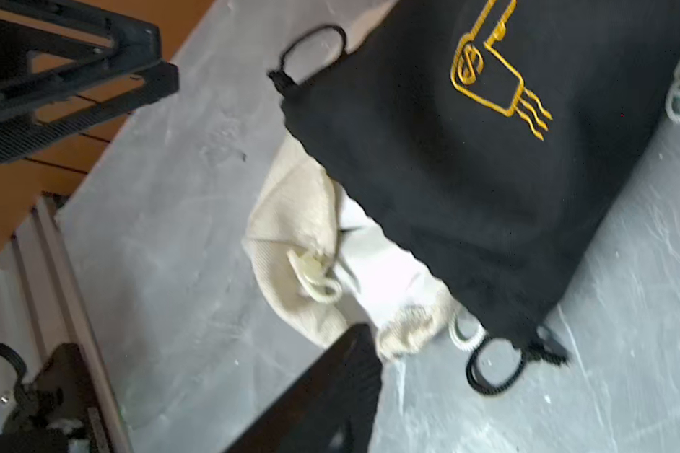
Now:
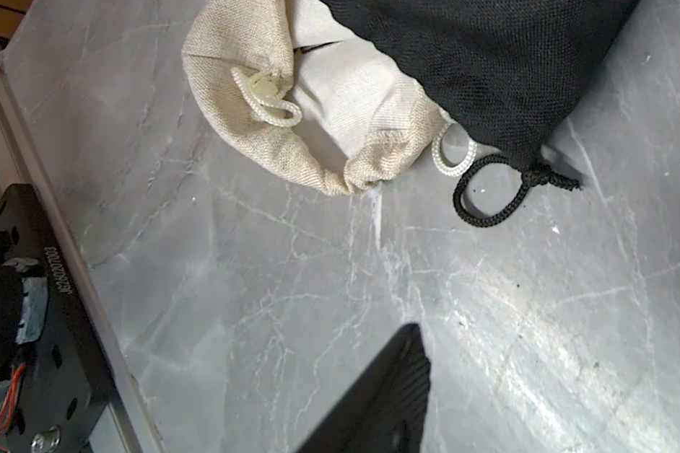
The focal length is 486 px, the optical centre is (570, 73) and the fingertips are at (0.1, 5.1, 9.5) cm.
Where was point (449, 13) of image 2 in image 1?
[470, 238]
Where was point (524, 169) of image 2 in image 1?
[523, 348]
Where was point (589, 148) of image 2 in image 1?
[573, 329]
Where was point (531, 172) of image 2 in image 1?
[528, 350]
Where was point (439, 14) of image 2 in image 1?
[463, 239]
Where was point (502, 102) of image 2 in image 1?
[507, 299]
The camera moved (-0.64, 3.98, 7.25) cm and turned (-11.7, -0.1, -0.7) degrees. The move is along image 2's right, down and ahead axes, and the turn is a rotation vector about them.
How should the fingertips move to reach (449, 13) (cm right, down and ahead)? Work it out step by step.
In image 1: (470, 238)
Lens distortion: small, but non-square pixels can throw off triangulation
Depth ≈ 15.0 cm
Right of the camera ≈ -3.8 cm
Down from the camera ≈ -1.7 cm
Offset = (right, down, depth) − fingertips = (-3.8, -1.7, 15.0) − (0.1, 5.1, 9.5) = (-3.9, -6.8, 5.5) cm
Between the fingers? no
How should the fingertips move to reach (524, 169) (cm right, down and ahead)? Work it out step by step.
In image 1: (523, 348)
Lens distortion: small, but non-square pixels can throw off triangulation
Depth ≈ 18.1 cm
Right of the camera ≈ -1.7 cm
Down from the camera ≈ 3.3 cm
Offset = (right, down, depth) − fingertips = (-1.7, 3.3, 18.1) − (0.1, 5.1, 9.5) = (-1.8, -1.8, 8.6) cm
Between the fingers? no
